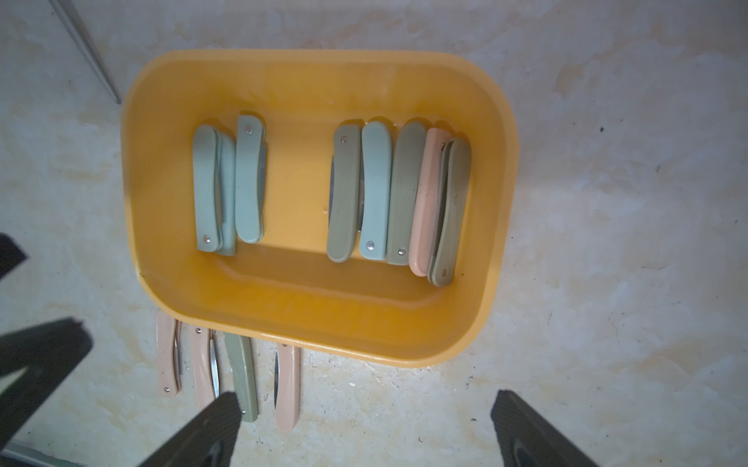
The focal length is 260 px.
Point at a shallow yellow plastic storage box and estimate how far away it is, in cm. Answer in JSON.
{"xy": [357, 308], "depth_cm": 21.2}
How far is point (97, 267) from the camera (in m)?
0.285
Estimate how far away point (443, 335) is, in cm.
17.0
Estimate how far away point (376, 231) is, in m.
0.202
